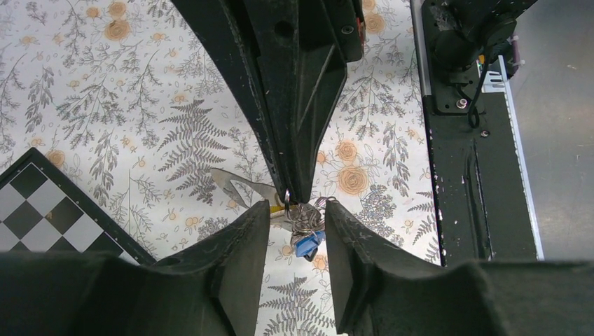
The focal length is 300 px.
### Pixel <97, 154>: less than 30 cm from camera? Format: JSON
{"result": false}

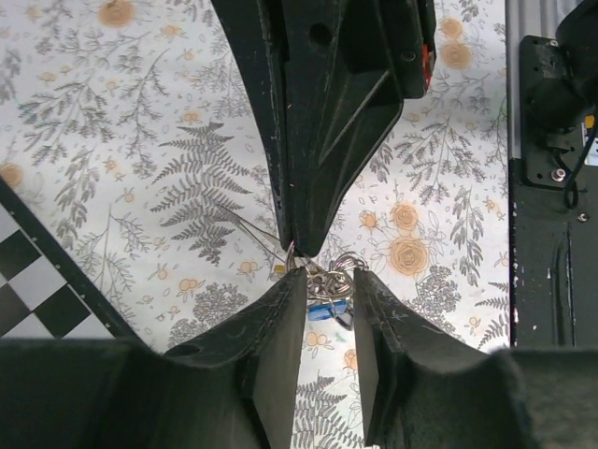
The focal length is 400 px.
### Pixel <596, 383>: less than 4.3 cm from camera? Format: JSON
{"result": true}

